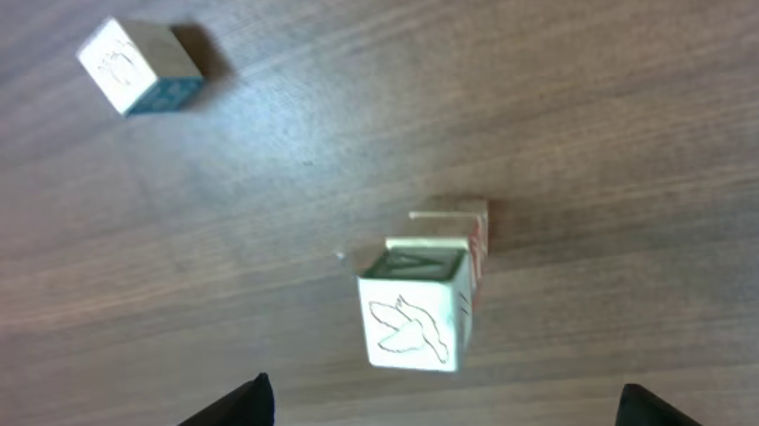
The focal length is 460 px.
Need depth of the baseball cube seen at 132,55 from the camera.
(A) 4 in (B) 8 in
B
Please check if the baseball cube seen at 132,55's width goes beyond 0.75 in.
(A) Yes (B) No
A
